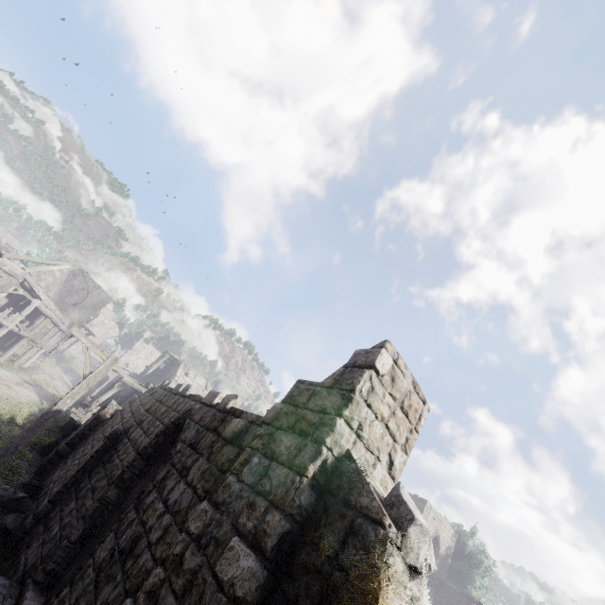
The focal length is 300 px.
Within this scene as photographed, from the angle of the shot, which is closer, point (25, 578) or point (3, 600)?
point (3, 600)

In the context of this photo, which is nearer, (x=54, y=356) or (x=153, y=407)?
(x=153, y=407)

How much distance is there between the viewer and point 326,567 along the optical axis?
251 centimetres

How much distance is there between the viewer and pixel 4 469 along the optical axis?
34.8ft

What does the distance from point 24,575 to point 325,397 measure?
26.6 ft

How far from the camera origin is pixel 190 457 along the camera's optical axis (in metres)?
5.55

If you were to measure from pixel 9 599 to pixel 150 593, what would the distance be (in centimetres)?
541

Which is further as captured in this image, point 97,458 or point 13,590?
point 97,458

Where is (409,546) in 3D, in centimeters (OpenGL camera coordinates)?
(83, -190, -235)

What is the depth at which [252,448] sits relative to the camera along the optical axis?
3.94m

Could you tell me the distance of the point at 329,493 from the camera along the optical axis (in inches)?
120

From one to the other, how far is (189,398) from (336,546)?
6.39 m

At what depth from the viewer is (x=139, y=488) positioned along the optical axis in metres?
6.68

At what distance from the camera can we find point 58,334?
105 ft

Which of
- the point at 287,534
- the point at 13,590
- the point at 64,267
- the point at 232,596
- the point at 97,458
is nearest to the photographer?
the point at 232,596

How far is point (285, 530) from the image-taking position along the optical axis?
2.85 meters

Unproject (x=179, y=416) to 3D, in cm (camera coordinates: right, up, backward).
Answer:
(-301, -278, -738)

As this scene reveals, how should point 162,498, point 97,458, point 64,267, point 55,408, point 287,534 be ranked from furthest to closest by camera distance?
point 64,267 → point 97,458 → point 55,408 → point 162,498 → point 287,534

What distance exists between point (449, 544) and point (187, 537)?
34824mm

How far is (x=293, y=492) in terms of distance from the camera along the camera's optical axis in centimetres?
298

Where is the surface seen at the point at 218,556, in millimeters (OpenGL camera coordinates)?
(-804, -2439, -2906)

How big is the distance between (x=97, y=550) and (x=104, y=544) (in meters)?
0.13

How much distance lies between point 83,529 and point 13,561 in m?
2.48
